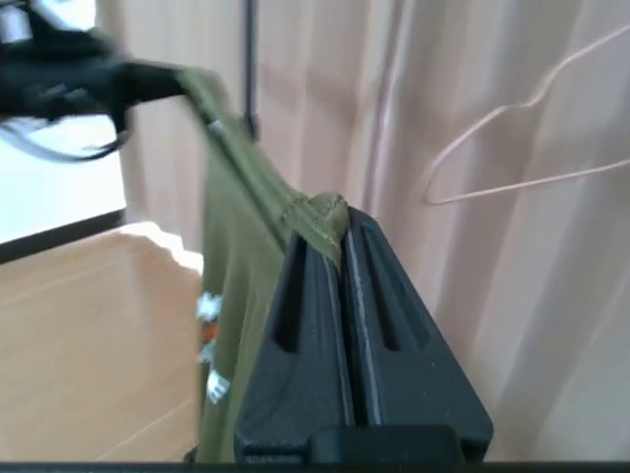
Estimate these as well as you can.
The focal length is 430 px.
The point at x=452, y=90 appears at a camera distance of 0.7 meters.
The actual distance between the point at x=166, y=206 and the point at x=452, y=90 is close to 1.0 meters.
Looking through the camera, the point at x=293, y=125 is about 1.0 meters away.
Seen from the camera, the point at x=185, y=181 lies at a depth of 1.3 meters.
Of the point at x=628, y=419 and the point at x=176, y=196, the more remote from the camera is the point at x=176, y=196.
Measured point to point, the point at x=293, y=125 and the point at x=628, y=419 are 0.9 meters apart.
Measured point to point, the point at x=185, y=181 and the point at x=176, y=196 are 0.1 meters apart.
